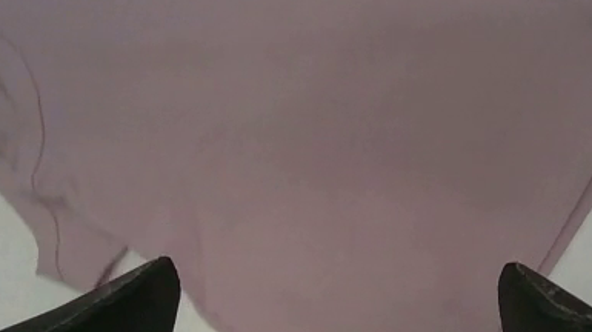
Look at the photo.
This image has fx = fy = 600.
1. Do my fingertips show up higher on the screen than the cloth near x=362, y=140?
No.
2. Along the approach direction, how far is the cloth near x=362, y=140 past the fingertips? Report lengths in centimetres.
Still 17.8 cm.
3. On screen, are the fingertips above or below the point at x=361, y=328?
The fingertips appear above the point at x=361, y=328 in the picture.
